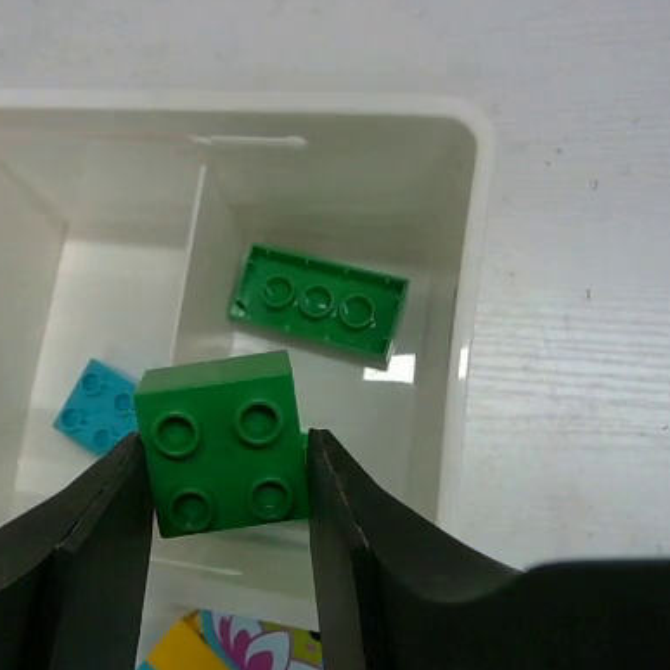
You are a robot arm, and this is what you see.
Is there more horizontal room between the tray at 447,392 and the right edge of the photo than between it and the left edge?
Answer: no
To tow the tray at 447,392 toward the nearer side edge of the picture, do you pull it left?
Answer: no
